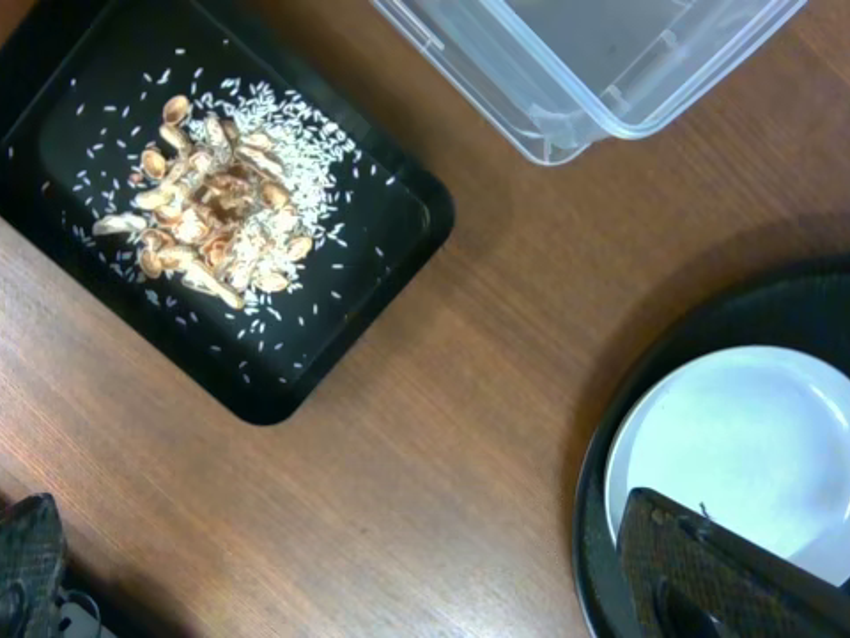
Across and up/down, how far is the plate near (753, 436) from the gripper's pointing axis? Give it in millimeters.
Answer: 275 mm right, 167 mm down
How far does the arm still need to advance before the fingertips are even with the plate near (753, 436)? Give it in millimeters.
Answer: 241 mm
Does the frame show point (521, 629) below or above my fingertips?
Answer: below
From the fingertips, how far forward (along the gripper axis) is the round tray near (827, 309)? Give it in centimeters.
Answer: 27.2 cm
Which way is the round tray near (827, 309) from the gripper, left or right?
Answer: right
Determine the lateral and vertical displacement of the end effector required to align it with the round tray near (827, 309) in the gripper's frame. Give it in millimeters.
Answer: 318 mm right, 87 mm down
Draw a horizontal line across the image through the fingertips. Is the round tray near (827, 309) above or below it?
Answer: above
